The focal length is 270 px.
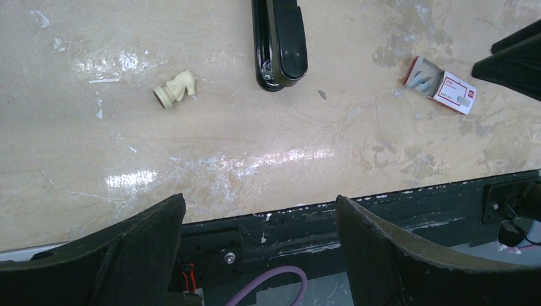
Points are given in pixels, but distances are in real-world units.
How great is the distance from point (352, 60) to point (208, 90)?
17.3cm

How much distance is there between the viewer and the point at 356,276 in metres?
0.112

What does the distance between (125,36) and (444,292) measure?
29.8cm

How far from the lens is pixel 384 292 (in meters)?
0.085

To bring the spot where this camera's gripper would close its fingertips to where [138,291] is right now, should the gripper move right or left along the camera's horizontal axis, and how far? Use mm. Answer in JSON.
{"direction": "left", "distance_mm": 40}

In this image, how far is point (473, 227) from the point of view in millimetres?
463

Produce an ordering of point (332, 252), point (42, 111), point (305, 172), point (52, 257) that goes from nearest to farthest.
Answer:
point (52, 257), point (42, 111), point (305, 172), point (332, 252)

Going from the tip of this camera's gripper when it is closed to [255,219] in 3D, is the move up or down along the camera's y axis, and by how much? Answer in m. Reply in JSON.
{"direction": "down", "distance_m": 0.055}

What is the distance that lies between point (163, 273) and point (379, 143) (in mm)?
324

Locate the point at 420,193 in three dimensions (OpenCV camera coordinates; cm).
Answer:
(22.0, 5.8, 41.2)

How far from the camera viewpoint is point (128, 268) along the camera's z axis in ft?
0.289

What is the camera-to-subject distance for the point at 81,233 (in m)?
0.284

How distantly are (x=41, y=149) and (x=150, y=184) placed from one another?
101 mm

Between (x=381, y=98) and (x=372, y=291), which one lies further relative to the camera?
(x=381, y=98)

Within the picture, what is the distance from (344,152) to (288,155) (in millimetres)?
78

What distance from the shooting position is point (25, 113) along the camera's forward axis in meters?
0.245

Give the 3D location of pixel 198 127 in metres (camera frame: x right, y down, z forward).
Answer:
(-0.082, -0.030, 0.294)

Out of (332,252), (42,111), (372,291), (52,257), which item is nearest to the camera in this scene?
(52,257)

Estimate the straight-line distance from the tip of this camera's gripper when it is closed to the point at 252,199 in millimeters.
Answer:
189

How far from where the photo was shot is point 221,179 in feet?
1.036

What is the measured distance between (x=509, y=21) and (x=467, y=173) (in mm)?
225

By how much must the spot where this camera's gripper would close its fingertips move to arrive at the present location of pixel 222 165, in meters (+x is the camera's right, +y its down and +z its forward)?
(-0.052, -0.013, 0.164)

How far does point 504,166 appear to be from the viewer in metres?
0.460

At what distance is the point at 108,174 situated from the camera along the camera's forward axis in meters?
0.278

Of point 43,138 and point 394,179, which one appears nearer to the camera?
point 43,138

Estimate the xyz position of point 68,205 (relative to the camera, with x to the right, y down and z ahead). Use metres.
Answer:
(-0.209, 0.051, 0.274)
